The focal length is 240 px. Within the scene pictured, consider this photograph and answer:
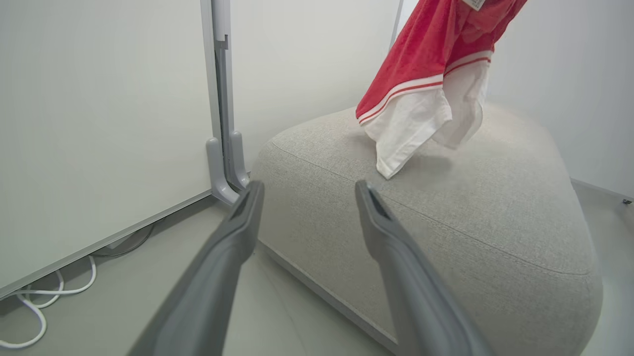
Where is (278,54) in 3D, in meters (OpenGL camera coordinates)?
(-0.121, 0.364, -0.743)

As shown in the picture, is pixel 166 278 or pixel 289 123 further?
pixel 289 123

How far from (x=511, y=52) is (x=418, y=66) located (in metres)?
1.07

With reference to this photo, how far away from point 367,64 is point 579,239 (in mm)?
1133

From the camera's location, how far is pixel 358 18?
100.1 centimetres

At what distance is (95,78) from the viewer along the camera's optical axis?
16.45 inches

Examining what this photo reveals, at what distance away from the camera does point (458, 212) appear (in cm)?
30.2

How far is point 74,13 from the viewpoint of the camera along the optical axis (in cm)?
36.2

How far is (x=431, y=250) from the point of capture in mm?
296

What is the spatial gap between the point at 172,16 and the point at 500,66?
1.26m

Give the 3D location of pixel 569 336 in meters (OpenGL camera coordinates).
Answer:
(0.272, -0.178, -0.240)

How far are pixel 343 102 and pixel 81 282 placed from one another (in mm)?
1117

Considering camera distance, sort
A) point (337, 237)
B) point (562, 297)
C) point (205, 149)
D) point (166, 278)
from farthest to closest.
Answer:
point (205, 149)
point (166, 278)
point (337, 237)
point (562, 297)

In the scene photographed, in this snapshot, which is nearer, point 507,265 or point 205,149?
point 507,265

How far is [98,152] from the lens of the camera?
463mm

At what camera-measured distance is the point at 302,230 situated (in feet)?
1.38

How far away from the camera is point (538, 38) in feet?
3.03

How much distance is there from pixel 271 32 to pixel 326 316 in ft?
2.47

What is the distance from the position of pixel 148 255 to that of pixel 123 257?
0.06 m

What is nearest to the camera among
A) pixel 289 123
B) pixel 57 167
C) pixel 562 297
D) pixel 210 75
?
pixel 562 297

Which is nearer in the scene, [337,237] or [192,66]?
[337,237]

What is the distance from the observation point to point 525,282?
0.823 feet

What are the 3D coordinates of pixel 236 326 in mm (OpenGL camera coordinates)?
(-163, -311, -476)
